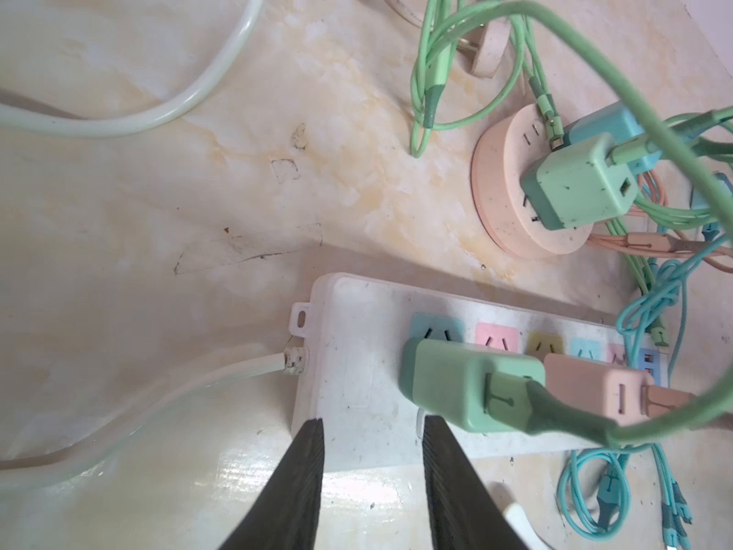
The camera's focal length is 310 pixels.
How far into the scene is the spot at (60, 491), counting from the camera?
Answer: Approx. 11.7 cm.
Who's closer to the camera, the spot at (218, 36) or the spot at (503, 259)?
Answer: The spot at (218, 36).
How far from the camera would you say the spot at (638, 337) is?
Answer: Approx. 21.7 cm.
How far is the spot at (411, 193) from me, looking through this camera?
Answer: Approx. 19.2 cm.
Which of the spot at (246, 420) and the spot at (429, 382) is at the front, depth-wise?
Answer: The spot at (429, 382).
